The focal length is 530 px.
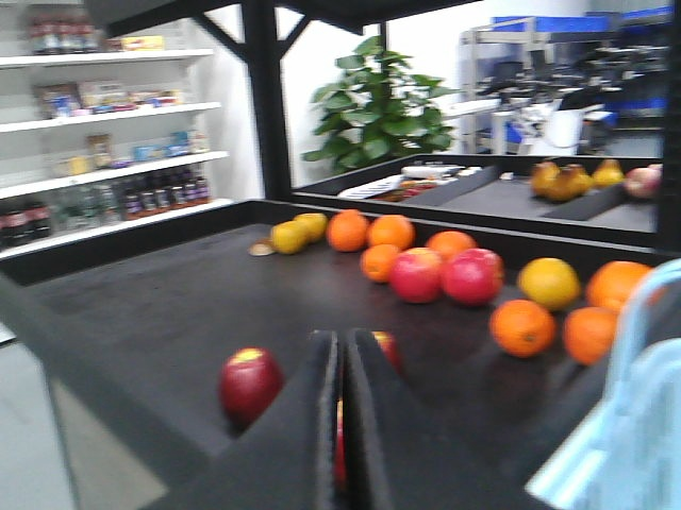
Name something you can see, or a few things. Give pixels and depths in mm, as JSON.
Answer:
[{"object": "pale blue basket", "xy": [628, 426], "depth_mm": 326}]

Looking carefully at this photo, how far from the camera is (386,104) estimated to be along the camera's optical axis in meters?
2.984

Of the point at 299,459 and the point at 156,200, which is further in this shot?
the point at 156,200

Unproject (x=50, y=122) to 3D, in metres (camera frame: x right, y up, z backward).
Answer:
(-1.393, 0.573, -2.576)

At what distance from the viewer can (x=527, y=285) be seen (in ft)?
2.571

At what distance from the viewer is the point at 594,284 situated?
73.8 centimetres

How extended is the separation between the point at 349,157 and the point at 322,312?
2248 mm

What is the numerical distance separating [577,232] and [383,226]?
14.45 inches

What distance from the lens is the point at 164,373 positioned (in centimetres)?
72.6

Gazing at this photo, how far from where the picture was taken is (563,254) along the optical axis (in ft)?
2.969

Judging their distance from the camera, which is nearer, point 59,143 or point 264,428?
point 264,428

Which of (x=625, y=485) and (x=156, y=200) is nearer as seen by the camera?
(x=625, y=485)

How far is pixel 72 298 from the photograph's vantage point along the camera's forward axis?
1.053 m

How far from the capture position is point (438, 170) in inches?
71.16

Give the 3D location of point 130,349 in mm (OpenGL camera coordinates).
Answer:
(-318, -168, -813)

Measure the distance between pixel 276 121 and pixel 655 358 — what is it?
1278mm

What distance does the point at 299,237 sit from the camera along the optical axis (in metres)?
1.218

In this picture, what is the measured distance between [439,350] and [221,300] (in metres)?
0.441
